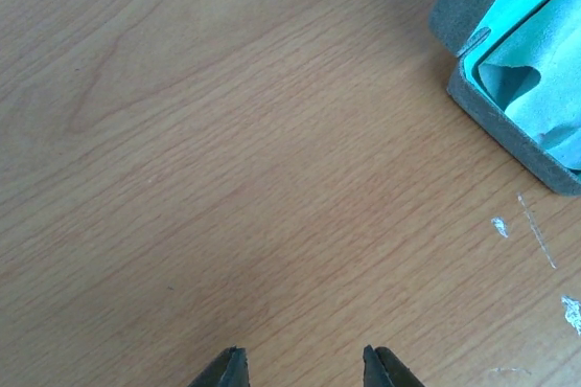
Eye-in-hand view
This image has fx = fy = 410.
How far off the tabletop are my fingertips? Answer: I'd estimate 4.9 centimetres.
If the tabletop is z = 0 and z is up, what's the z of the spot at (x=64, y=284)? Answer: It's 0.0 centimetres up.
